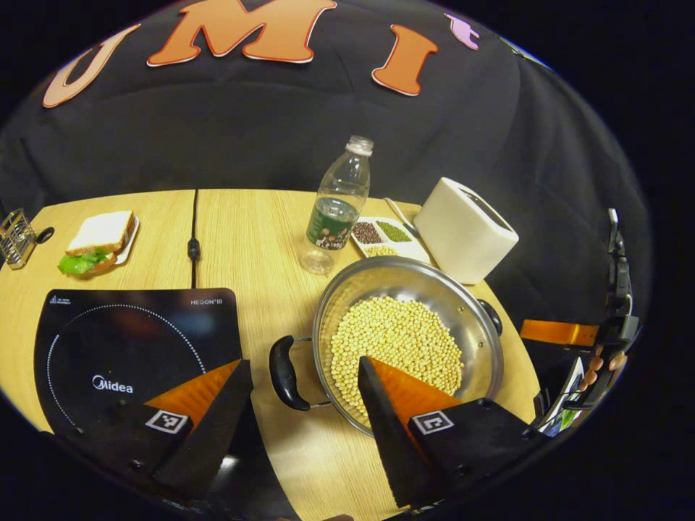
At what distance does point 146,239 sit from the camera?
0.900 feet

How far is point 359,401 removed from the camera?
194 mm

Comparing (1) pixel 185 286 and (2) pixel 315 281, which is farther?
(2) pixel 315 281

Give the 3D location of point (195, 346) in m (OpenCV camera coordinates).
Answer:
(-0.135, 0.092, 0.166)

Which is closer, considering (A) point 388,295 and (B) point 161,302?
(B) point 161,302

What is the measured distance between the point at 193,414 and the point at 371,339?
23.6 cm

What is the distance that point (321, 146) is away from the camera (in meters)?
0.530

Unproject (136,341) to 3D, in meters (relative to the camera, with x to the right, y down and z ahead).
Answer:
(-0.191, 0.088, 0.135)

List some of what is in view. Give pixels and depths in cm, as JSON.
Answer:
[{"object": "shiny round pot", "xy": [409, 340], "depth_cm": 29.2}, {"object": "flat black cooktop", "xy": [127, 348], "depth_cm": 12.5}]

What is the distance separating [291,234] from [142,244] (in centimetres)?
26.8

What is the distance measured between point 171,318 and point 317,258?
21.2 centimetres

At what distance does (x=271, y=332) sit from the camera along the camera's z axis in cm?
25.4

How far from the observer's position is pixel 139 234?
0.903 feet

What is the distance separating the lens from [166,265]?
26.2cm

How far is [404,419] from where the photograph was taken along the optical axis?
0.074 m

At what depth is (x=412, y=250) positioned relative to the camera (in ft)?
1.513

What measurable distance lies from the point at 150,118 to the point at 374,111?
54.6 centimetres

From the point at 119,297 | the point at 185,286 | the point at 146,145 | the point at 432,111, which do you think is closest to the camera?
the point at 119,297
